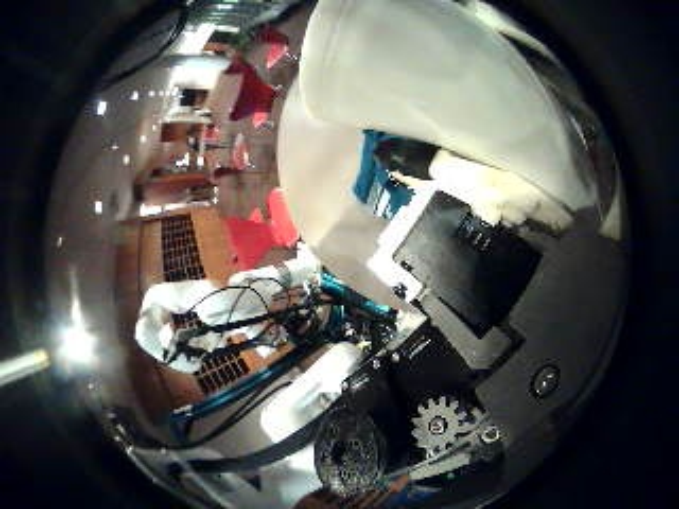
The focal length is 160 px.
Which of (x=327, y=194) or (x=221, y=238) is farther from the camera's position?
(x=221, y=238)

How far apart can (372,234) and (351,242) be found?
0.220 feet

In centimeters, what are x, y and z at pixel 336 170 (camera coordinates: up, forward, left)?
(21.5, 40.8, 0.4)

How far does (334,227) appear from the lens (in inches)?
17.81

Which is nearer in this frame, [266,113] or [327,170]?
[327,170]

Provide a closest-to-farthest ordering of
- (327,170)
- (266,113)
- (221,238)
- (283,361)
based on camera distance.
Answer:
(327,170) → (283,361) → (266,113) → (221,238)

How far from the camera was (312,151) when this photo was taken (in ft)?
1.46

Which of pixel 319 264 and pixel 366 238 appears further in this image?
pixel 319 264

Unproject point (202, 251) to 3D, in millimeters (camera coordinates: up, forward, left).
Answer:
(-20, 2899, 2979)

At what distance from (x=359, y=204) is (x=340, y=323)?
603 millimetres

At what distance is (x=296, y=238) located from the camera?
3.714ft

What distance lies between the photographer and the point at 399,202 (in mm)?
290

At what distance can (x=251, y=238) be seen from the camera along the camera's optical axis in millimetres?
1174

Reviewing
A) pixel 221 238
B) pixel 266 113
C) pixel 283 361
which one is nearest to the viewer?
pixel 283 361

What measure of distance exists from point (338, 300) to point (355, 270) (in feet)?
0.78

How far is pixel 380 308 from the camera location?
19.91 inches

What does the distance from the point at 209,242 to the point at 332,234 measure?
3975 millimetres

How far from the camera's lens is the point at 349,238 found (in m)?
0.43

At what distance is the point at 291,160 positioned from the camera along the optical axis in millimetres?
514

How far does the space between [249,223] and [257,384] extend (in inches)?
46.17

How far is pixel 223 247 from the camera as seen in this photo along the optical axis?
3.28 metres

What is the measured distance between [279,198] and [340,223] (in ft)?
3.13

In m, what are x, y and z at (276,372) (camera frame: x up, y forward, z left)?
(-0.508, 0.546, 0.254)
